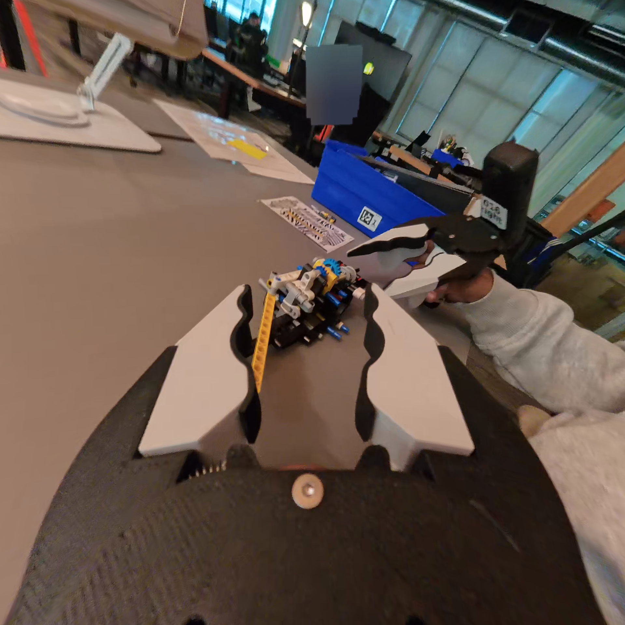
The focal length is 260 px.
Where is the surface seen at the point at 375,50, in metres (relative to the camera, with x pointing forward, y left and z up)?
(4.850, -1.171, 4.843)

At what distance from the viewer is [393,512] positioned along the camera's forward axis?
1.87 inches

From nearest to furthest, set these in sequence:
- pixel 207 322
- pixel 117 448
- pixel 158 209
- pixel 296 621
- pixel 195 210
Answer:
pixel 296 621 → pixel 117 448 → pixel 207 322 → pixel 158 209 → pixel 195 210

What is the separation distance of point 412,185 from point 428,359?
0.480m

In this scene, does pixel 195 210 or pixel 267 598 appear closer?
pixel 267 598

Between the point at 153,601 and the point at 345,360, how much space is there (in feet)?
0.701

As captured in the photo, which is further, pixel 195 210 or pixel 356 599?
pixel 195 210

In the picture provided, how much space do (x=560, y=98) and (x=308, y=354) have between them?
24.285ft

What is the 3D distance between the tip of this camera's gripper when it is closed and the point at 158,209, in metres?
0.243

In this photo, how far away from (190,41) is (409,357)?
49.1 centimetres

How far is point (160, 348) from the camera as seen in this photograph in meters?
0.180

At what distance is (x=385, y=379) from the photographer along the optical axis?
0.079m

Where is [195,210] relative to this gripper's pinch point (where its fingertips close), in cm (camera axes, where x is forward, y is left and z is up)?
(17.0, 14.4, 11.1)

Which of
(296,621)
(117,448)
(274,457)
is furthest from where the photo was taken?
(274,457)

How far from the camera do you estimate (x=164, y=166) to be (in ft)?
1.224

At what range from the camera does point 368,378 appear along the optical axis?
79 millimetres

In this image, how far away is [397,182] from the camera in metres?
0.483

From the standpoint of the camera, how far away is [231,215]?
350 millimetres

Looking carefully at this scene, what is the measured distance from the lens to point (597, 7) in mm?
3113

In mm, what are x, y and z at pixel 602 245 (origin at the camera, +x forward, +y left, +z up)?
(3992, -4418, 1023)

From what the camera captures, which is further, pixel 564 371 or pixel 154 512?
pixel 564 371

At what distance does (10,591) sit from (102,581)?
0.357ft

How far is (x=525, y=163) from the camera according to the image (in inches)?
8.98

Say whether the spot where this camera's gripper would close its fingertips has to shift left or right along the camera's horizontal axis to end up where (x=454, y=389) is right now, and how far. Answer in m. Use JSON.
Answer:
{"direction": "right", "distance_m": 0.041}

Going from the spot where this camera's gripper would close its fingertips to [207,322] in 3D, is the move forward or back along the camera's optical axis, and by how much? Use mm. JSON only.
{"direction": "back", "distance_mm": 50}

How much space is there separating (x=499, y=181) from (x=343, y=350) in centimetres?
22.1

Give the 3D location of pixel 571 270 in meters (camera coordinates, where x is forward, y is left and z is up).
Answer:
(3.751, -3.700, 0.598)
